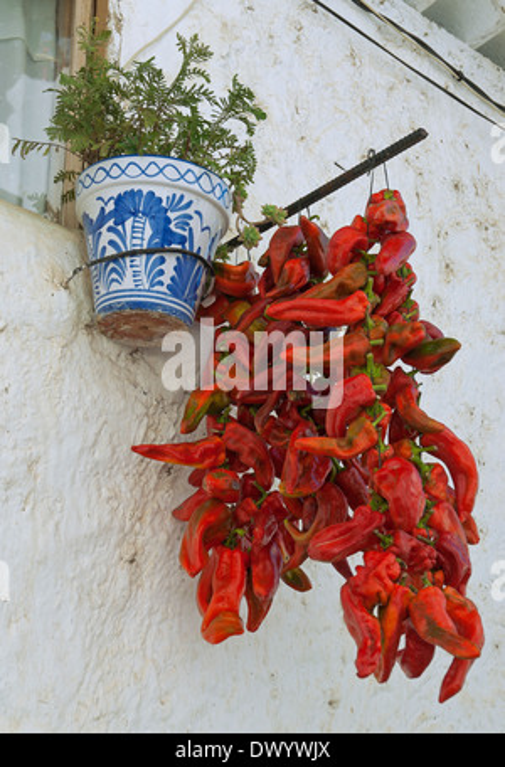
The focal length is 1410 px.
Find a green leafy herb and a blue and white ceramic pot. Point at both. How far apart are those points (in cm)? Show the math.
Green leafy herb: pixel (152, 111), depth: about 156.4 cm
Blue and white ceramic pot: pixel (150, 227), depth: about 152.8 cm
Difference in the image plane: about 13.3 cm
Depth difference = 156.4 - 152.8 = 3.6 cm
Total distance = sqrt(difference in the image plane^2 + depth difference^2) = sqrt(13.3^2 + 3.6^2) = 13.8 cm
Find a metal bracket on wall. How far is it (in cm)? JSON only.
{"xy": [342, 180], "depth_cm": 157.8}
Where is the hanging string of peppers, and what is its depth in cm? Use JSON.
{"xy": [335, 456], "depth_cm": 141.4}
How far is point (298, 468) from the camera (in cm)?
145.4
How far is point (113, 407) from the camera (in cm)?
162.9
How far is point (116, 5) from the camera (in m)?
1.796
